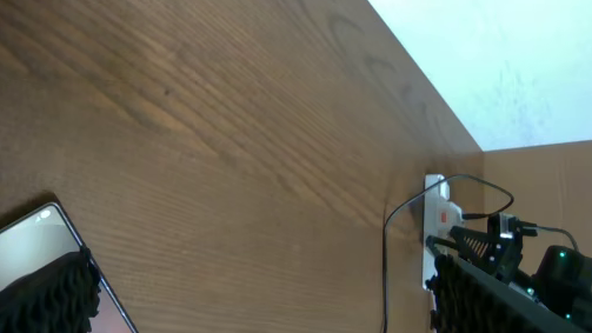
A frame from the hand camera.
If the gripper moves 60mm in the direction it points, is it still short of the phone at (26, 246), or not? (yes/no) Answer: yes
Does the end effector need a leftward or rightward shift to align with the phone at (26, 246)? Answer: left
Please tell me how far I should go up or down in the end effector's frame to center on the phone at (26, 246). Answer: 79mm down
